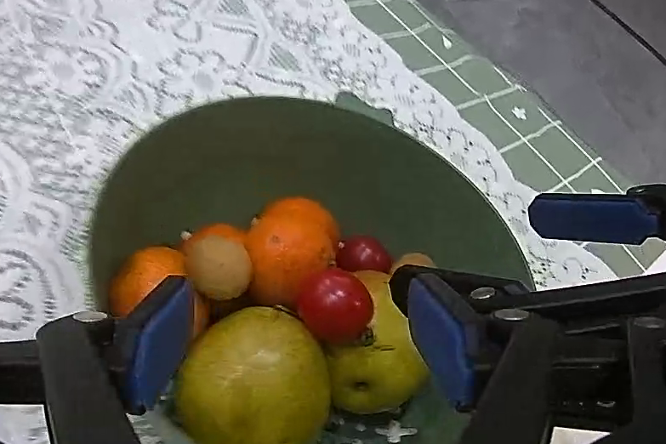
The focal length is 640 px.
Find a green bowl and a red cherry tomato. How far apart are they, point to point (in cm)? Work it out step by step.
Green bowl: pixel (213, 162), depth ≈ 30.5 cm
Red cherry tomato: pixel (332, 300), depth ≈ 24.4 cm
Gap across the image ≈ 7.5 cm
Depth gap = 30.5 - 24.4 = 6.1 cm
Straight-line distance = sqrt(gap across the image^2 + depth gap^2) = sqrt(7.5^2 + 6.1^2) = 9.7 cm
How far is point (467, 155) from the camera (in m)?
0.465
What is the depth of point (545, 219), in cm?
22.5
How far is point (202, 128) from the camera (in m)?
0.294
